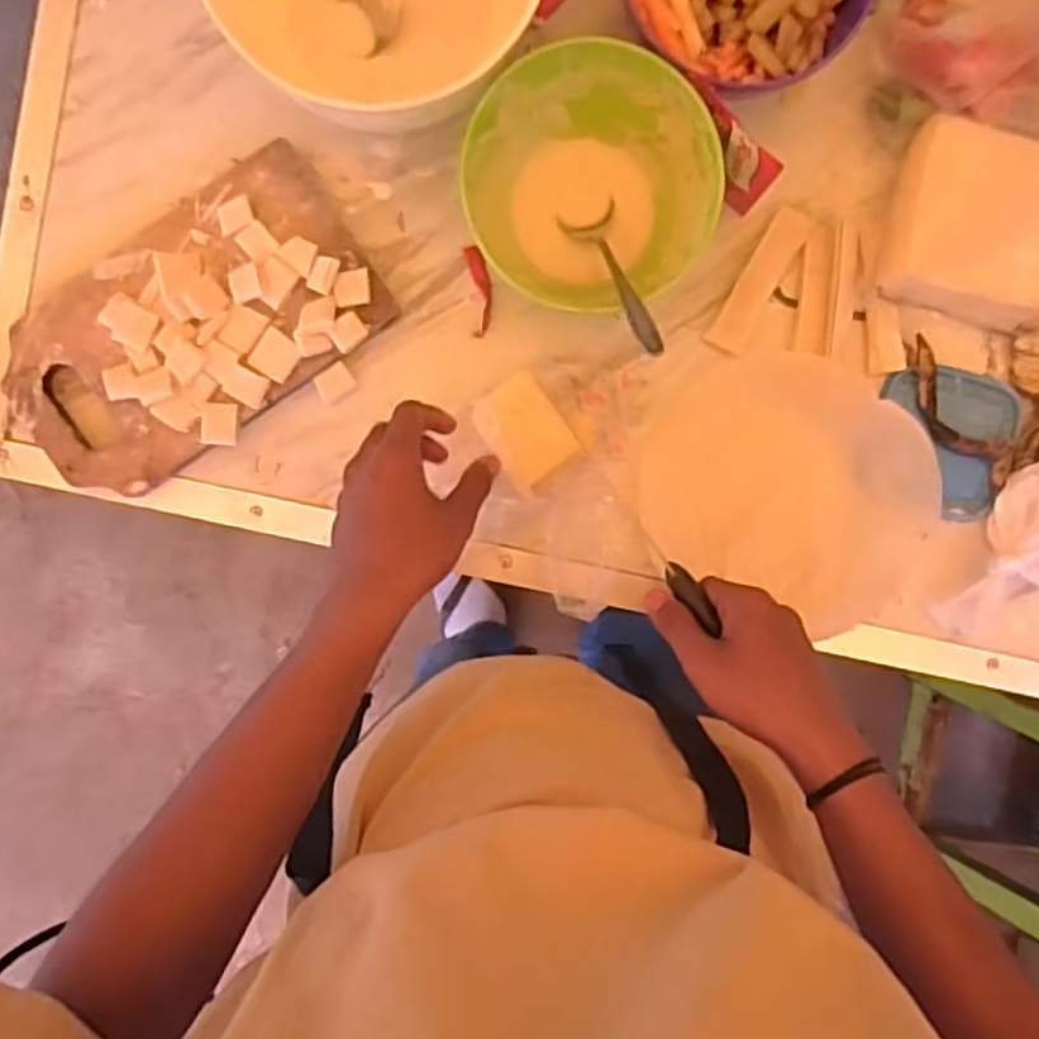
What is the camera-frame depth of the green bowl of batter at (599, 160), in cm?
54.6
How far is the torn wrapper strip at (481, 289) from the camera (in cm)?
58.5
